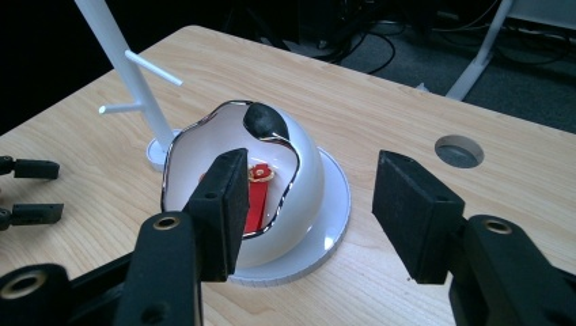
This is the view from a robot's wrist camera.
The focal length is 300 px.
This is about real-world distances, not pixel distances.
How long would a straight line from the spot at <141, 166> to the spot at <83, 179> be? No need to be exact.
~3 inches.
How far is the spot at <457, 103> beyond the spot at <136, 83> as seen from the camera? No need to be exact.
~4 inches.
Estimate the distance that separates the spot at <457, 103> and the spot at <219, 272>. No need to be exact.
~15 inches.
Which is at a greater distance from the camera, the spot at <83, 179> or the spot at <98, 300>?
The spot at <83, 179>.
